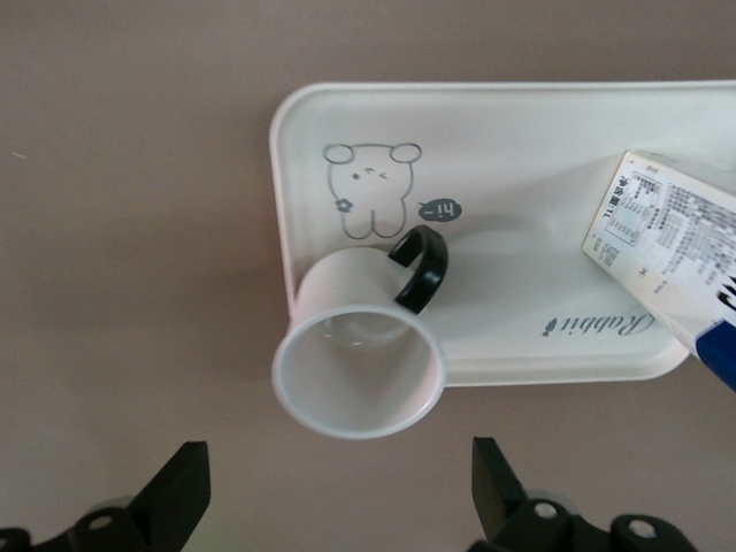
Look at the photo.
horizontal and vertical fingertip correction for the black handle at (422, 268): 0.037 m to the right and 0.062 m up
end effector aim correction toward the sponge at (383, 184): no sponge in view
